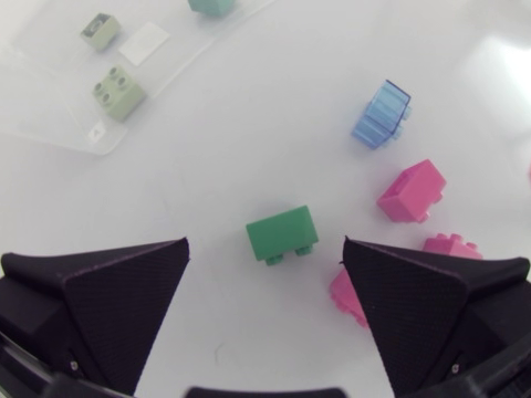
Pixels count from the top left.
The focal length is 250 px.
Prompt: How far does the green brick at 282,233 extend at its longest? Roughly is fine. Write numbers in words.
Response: three centimetres

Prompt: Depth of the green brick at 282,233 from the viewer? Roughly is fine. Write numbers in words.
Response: twelve centimetres

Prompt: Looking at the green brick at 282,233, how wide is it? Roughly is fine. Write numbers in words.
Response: two centimetres

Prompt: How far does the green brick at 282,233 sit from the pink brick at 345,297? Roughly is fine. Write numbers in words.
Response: five centimetres

